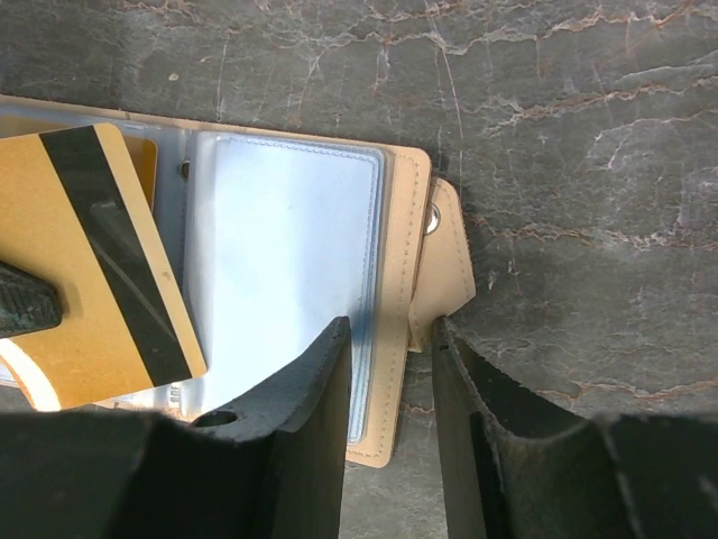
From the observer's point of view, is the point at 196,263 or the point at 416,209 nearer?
the point at 416,209

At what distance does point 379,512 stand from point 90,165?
0.141m

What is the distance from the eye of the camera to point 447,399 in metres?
0.101

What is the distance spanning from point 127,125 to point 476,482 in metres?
0.155

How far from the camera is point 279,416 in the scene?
0.077m

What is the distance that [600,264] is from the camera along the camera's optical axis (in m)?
0.138

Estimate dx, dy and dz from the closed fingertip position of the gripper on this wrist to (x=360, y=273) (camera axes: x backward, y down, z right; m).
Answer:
(0.000, -0.016, -0.010)

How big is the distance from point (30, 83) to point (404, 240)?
141 millimetres

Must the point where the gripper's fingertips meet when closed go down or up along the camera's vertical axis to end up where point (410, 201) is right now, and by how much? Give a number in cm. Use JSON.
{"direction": "up", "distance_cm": 3.7}

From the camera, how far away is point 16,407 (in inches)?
7.80

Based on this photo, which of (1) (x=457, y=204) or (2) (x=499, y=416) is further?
(1) (x=457, y=204)

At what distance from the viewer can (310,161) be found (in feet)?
0.484

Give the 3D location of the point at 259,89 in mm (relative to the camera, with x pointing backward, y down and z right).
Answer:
(-155, -57, -31)

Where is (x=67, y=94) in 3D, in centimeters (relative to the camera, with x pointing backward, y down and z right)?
(-17.2, -5.9, -9.9)

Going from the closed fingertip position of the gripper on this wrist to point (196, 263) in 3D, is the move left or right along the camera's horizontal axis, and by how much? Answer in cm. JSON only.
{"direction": "left", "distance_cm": 6.3}

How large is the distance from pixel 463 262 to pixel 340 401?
0.192ft

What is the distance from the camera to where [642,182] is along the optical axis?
13.2cm

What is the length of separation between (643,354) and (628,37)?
0.091m

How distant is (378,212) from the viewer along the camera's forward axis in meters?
0.144

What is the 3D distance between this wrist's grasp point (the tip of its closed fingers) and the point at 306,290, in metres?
0.029

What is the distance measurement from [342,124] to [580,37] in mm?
72

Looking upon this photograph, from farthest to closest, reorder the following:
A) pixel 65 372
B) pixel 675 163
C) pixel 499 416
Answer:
pixel 65 372, pixel 675 163, pixel 499 416

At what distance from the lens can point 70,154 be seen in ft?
0.432

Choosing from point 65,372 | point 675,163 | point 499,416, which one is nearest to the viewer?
point 499,416

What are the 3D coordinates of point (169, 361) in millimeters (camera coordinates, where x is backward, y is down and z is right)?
(-165, 30, -62)

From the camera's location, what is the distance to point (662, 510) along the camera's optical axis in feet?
0.094

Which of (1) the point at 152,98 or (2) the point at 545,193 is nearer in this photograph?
(2) the point at 545,193
